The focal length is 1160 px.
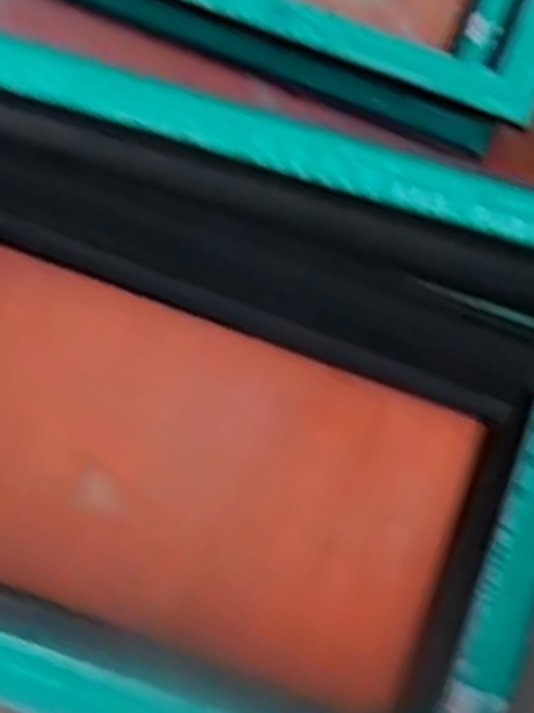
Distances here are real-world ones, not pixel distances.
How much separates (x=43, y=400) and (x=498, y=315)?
48.2 cm

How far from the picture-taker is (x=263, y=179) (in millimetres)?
940

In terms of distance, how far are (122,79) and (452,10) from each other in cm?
67.2

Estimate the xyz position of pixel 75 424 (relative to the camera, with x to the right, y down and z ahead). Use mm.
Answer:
(-199, 69, 1215)

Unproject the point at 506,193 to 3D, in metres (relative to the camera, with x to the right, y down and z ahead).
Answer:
(0.187, -0.127, 0.901)

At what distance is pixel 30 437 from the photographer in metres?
1.203

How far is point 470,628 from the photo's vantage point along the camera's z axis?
1005 mm

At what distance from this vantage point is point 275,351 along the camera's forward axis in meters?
1.276

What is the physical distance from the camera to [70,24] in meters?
1.444

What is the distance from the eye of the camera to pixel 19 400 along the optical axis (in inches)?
47.71

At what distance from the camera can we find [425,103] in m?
1.257

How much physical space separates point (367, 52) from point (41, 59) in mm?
383

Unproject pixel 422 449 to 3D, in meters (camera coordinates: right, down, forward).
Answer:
(0.159, 0.094, 1.209)

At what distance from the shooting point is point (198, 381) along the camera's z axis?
1.257 meters

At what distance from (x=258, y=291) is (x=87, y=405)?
21.7 centimetres

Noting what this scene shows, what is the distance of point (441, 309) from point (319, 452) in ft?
0.768

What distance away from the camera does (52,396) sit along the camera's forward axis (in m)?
1.224
